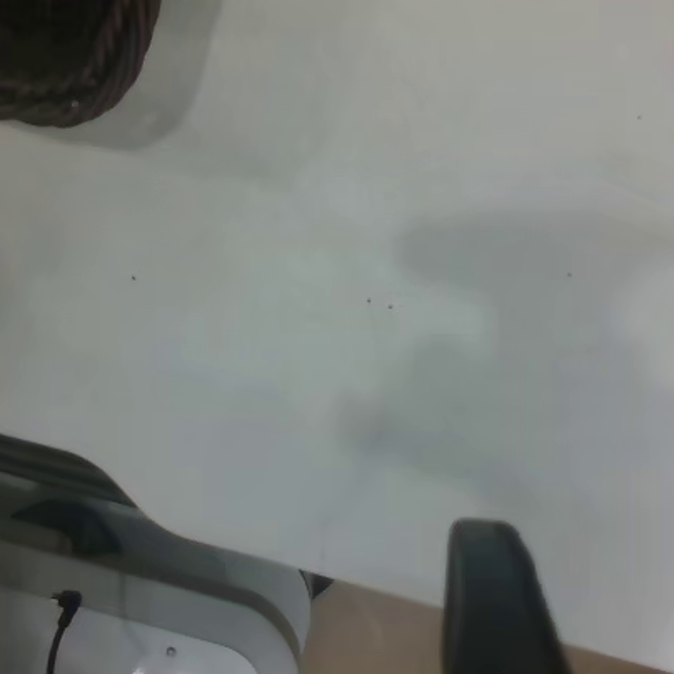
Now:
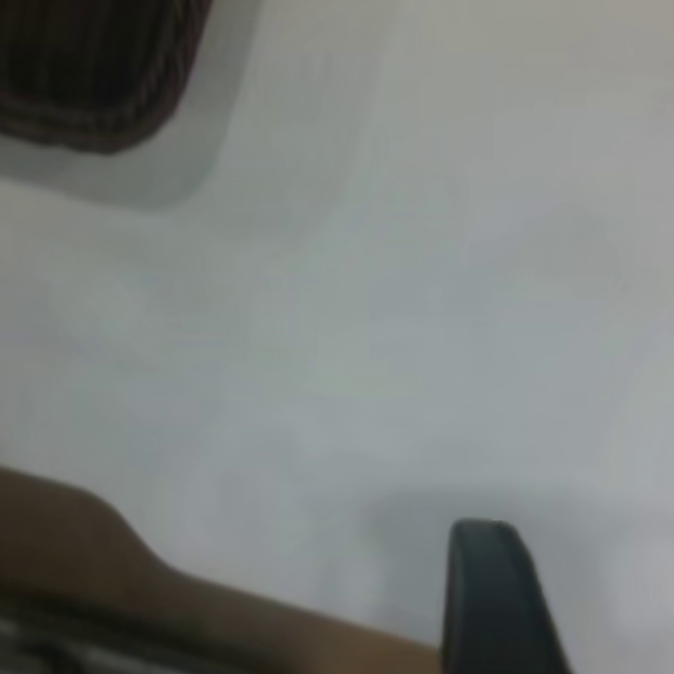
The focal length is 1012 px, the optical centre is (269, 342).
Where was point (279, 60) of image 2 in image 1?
out of view
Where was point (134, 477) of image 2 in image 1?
[121, 440]
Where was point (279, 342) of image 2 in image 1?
[270, 298]
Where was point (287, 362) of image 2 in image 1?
[279, 319]
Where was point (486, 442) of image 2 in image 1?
[491, 404]
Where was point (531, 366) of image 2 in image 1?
[543, 322]
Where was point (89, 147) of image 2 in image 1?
[43, 119]
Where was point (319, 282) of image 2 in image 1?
[313, 231]
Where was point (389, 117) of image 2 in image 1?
[392, 38]
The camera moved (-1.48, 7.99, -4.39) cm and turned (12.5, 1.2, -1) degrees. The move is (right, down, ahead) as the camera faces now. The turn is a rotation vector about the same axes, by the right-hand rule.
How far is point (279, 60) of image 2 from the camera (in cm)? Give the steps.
Match in image 1: out of view, so can't triangulate
Estimated depth ~ 51.3 cm
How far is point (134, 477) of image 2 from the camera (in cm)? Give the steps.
Match in image 1: (121, 440)
Lens distortion: small
Without the rotation = (121, 440) rotated by (-12.5, -1.2, 1) degrees = (88, 669)
Disparity in y = 669 - 477 = 192 px
Pixels from centre = 669 - 342 = 327 px
Depth = (focal length * move down - pixels from centre * move ahead) / disparity = (1012 * 7.99 - 327 * (-4.39)) / 192 = (8085.88 - (-1435.53)) / 192 = 9521.41 / 192 = 49.6 cm
